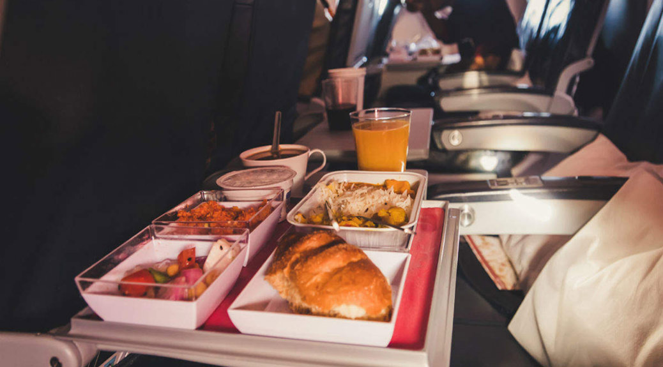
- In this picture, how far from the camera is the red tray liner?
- About 477 mm.
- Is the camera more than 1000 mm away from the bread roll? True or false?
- False.
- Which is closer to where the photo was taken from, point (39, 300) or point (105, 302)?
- Point (105, 302).
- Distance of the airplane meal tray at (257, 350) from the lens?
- About 422 mm.
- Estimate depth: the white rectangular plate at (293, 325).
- About 419 mm.
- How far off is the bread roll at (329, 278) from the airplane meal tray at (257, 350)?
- About 87 mm.
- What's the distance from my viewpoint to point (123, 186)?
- About 602 mm.
